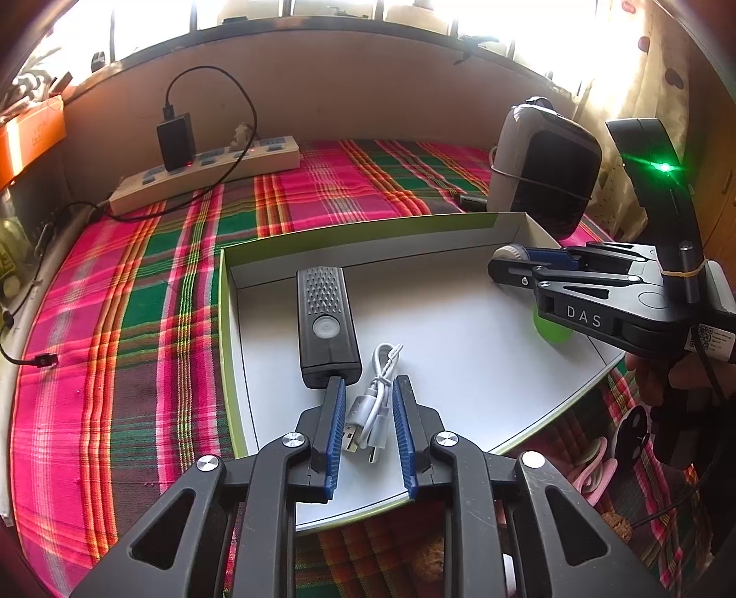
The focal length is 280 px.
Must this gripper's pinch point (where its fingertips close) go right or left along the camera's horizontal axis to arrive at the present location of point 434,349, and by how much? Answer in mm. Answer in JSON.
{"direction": "right", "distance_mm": 38}

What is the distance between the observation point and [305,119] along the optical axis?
35.5 cm

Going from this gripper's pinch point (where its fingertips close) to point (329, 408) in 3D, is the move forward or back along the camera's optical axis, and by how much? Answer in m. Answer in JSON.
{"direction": "back", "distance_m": 0.038}

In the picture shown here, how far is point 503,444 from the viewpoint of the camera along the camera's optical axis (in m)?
0.12

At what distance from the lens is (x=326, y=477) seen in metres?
0.07

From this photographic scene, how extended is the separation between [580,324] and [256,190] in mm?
300

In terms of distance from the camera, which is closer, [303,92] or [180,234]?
[180,234]

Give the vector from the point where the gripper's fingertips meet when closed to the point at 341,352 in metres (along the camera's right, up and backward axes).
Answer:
(-0.012, 0.017, 0.006)

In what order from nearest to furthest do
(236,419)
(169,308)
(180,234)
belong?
(236,419), (169,308), (180,234)

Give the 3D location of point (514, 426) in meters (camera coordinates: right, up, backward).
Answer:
(0.078, -0.061, -0.129)

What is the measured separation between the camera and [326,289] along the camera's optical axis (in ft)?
0.48

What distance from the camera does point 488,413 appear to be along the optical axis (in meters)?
0.13

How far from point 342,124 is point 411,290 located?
0.35 metres

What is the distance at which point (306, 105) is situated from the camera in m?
0.34

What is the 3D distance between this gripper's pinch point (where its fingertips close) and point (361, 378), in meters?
0.01

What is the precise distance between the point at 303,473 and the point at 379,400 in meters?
0.06

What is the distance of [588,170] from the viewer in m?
0.18

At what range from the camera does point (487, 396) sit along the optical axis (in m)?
0.14

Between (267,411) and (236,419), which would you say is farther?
(267,411)

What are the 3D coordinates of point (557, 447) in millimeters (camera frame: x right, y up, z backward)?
(108, -77, -122)

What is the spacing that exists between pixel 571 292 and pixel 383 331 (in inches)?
4.12

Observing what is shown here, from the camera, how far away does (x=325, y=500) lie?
0.210 feet

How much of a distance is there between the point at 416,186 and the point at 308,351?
0.819 feet

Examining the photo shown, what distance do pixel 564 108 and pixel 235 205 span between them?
749 mm

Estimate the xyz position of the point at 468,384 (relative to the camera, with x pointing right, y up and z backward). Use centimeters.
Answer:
(5.5, -3.9, -14.4)

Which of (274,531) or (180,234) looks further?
(180,234)

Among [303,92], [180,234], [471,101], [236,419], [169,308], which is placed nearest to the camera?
[236,419]
